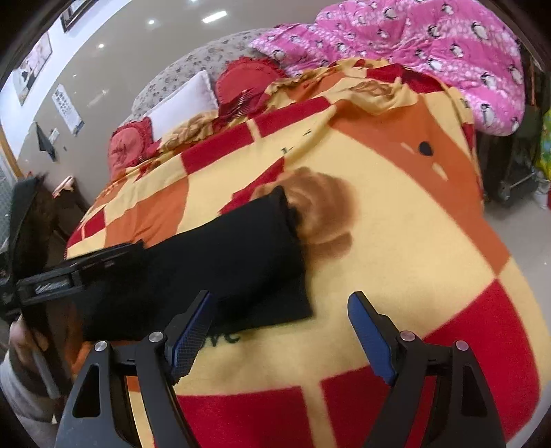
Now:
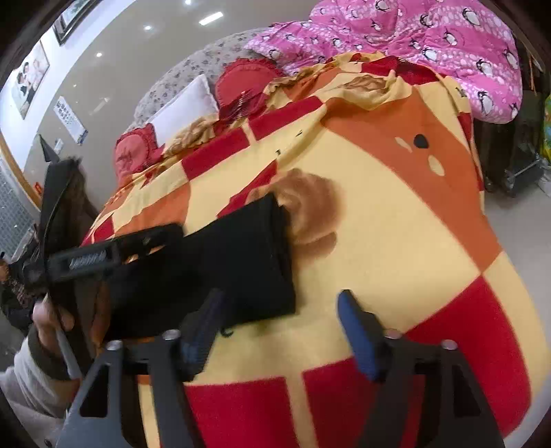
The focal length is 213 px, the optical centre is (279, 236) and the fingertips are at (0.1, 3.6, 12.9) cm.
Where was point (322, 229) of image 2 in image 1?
[335, 229]
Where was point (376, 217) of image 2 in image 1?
[391, 219]
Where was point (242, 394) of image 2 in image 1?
[253, 406]
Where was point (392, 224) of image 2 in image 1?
[408, 226]
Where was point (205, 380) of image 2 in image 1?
[208, 390]
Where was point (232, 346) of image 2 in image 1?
[238, 352]
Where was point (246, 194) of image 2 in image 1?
[252, 191]
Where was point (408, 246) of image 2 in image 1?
[425, 249]
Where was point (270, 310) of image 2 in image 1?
[281, 315]
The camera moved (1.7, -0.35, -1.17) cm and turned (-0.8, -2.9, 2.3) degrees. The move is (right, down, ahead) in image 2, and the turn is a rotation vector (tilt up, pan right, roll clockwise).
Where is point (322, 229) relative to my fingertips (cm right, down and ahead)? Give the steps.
In image 1: (335, 229)
Lens distortion: small
With the camera's turn undone = (335, 229) rotated by (0.8, 2.9, -2.3) degrees = (346, 223)
Shift in x = 346 − 322 = 24 px
Pixels from centre = 346 − 279 = 67 px
Depth = (focal length × move right − pixels from centre × move ahead) / shift = (213 × 1.7 − 67 × (-1.17)) / 24 = (362.1 − (-78.39)) / 24 = 440.49 / 24 = 18.4 cm
Right of the camera = (x − centre x) × depth / focal length = (322 − 279) × 18.4 / 213 = 3.7 cm
Down from the camera = (y − centre y) × depth / focal length = (229 − 236) × 18.4 / 213 = -0.6 cm
From the fingertips = (right, down, depth) − fingertips = (3.7, -0.6, 18.4) − (0.1, 3.6, 12.9) = (3.6, -4.2, 5.5) cm
Is that point where the fingertips would close? no
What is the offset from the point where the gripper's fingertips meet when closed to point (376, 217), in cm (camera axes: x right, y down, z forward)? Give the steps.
In image 1: (391, 219)
Lens distortion: too large to triangulate
Depth ≈ 14.8 cm
Right of the camera ≈ 7.3 cm
Down from the camera ≈ -1.4 cm
From the fingertips = (right, down, depth) − fingertips = (7.3, -1.4, 14.8) − (0.1, 3.6, 12.9) = (7.2, -5.0, 1.9) cm
Is that point where the fingertips would close? no
